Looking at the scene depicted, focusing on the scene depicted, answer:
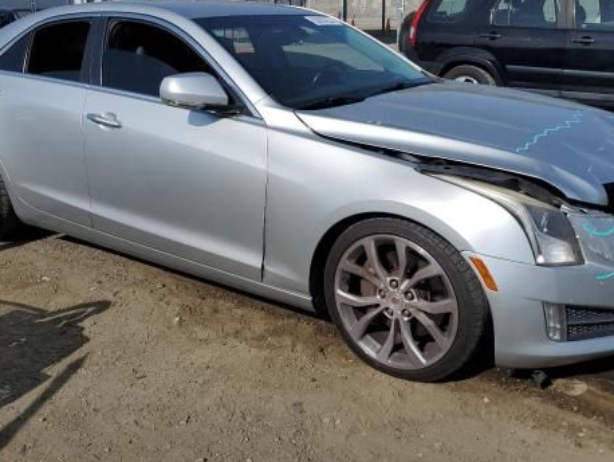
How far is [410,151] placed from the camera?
2933 millimetres

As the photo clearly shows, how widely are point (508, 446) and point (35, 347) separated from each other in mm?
2251

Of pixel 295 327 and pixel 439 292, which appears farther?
pixel 295 327

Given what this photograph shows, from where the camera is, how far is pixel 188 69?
11.9ft

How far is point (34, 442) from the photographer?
9.00 feet

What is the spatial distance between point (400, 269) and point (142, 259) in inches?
76.7

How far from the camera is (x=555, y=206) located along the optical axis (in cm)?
273

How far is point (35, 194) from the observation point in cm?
431

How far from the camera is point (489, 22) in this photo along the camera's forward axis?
8.23 meters

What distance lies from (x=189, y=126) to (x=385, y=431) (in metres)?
1.72

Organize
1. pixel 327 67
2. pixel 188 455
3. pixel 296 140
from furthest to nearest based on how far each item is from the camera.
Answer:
1. pixel 327 67
2. pixel 296 140
3. pixel 188 455

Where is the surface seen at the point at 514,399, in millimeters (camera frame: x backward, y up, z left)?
(-2959, -703, -867)

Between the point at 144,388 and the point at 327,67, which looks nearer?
the point at 144,388

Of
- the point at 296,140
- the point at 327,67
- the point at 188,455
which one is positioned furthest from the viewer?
the point at 327,67

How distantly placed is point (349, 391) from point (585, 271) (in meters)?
1.09

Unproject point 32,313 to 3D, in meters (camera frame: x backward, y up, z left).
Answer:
(-3.84, -0.45, 1.49)

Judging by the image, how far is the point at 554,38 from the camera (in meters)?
7.86

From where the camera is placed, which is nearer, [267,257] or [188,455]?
[188,455]

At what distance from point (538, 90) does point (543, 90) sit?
2.5 inches

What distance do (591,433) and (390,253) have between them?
1.04 m

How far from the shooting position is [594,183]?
2.80 meters

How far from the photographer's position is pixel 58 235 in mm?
5041

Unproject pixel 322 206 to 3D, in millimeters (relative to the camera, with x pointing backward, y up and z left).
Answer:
(-3062, 109, -68)
